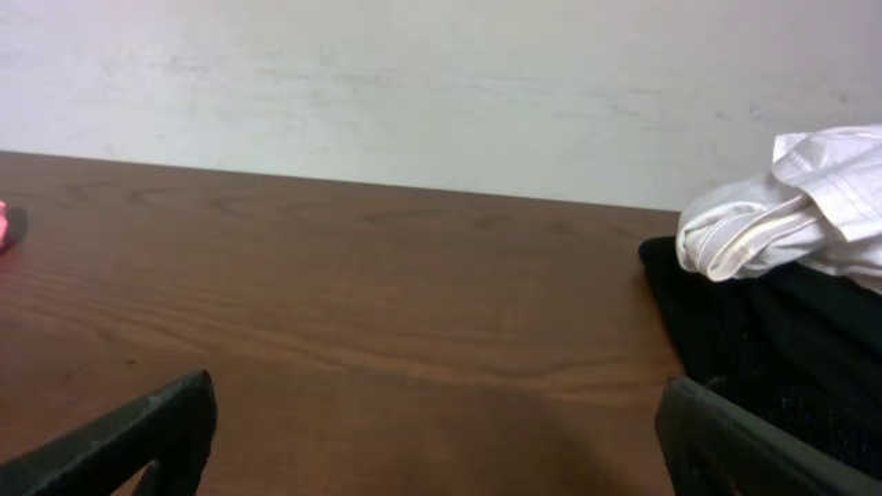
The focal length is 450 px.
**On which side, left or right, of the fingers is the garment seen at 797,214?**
Right

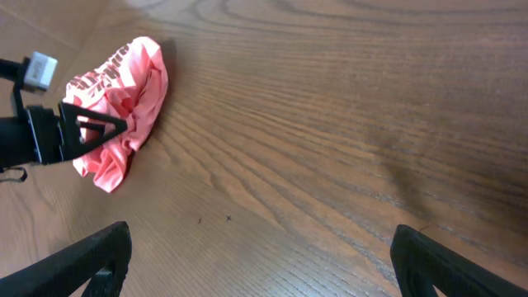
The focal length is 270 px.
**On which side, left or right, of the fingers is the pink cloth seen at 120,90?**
Left

